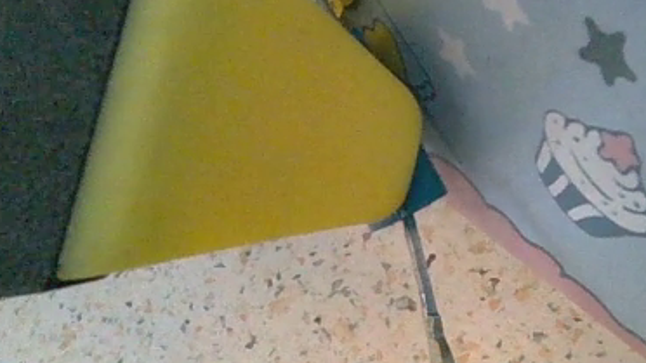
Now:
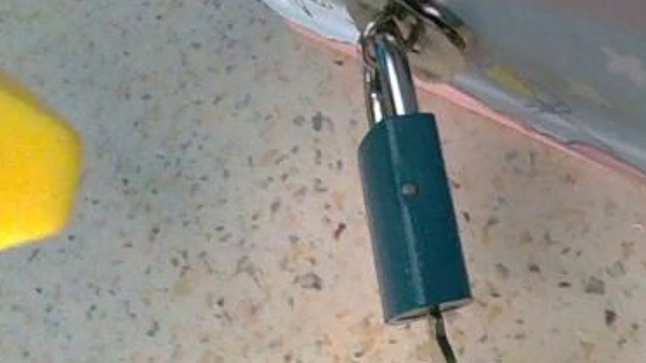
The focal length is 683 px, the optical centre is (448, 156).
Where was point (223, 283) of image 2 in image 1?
[319, 303]
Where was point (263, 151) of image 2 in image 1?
hidden
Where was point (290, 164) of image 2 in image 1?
hidden
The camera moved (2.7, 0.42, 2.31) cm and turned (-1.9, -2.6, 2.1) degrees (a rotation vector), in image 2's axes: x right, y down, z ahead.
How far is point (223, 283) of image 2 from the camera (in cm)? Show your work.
In image 1: (319, 303)
Lens distortion: small
Corrected for the turn = (319, 303) rotated by (1.9, 2.6, -2.1) degrees = (357, 282)
Disparity in x = 357 - 223 = 134 px
Pixels from centre = 357 - 448 = -91 px
Depth = (focal length · move right - pixels from centre · move ahead) / disparity = (683 · 2.7 - (-91) · 2.31) / 134 = (1844.1 - (-210.21)) / 134 = 2054.31 / 134 = 15.3 cm
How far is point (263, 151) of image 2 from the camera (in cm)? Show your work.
In image 1: hidden, so can't triangulate
Depth ≈ 16.4 cm
